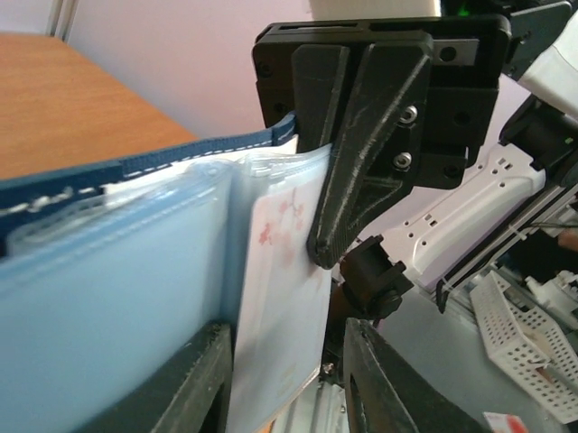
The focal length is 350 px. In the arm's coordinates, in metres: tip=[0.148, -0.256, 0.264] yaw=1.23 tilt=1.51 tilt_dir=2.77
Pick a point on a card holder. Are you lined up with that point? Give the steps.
Card holder: pixel (108, 298)
Where the gripper would land, going straight down: (269, 359)
Error right in the picture ≈ -0.044 m
Error up in the picture ≈ -0.024 m, ignoring height (the point only appears above the landing spot because of the viewpoint)
Picture right, in the arm's axes = (cos(yaw), sin(yaw)) = (cos(1.23), sin(1.23)) = (0.334, 0.942)
Picture up, in the arm's axes = (-sin(yaw), cos(yaw)) = (-0.942, 0.334)
Move = error right × picture right + error up × picture up = -0.044 × (0.334, 0.942) + (-0.024) × (-0.942, 0.334) = (0.008, -0.049) m
Target = tip + move = (0.148, -0.256) + (0.008, -0.049) = (0.156, -0.305) m
Distance to move = √(0.008² + (-0.049)²) = 0.050 m
Lined up (within 0.02 m)? 0.050 ≥ 0.02, so no
